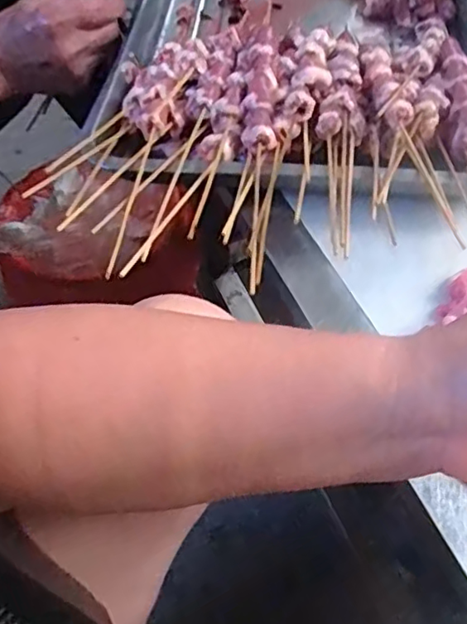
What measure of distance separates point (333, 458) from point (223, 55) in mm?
358

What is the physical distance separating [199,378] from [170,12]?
49.0cm

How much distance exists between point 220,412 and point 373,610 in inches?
26.07

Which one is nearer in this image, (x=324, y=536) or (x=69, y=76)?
(x=69, y=76)

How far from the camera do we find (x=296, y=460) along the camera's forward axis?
0.242 metres

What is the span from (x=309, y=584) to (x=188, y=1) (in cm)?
73.7

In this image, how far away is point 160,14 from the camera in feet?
1.968

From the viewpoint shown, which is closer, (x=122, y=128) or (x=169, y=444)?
(x=169, y=444)

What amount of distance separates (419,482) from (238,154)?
0.259m

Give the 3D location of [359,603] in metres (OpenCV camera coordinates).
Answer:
(0.172, 0.397, 0.771)

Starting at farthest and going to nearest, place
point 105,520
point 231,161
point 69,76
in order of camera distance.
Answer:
point 69,76 → point 231,161 → point 105,520

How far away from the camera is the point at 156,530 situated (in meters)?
0.349

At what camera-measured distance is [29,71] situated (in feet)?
1.758

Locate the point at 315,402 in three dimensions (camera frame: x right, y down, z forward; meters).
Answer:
(0.033, 0.036, 0.232)

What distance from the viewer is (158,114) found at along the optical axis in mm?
435

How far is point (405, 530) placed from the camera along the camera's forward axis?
30.89 inches

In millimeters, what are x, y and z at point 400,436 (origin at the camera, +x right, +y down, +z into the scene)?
(66, 49, 226)

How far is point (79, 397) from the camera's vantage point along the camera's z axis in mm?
246

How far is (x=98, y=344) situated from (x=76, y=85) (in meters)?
0.393

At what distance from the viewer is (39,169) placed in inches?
34.86

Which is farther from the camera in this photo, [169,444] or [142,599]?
[142,599]

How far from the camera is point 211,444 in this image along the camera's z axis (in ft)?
0.795

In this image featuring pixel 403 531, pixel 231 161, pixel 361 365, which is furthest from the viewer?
pixel 403 531
